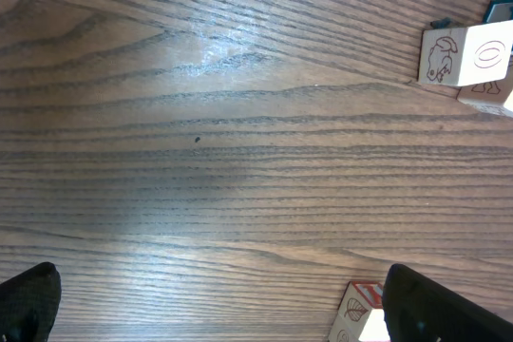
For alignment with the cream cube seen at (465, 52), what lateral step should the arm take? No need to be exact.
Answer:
Right by 13 cm
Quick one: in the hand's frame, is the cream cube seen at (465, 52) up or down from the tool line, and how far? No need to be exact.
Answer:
Up by 6 cm
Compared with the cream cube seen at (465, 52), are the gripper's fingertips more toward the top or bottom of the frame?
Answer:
Bottom
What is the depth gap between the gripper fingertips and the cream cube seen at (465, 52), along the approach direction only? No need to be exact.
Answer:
Around 10 cm
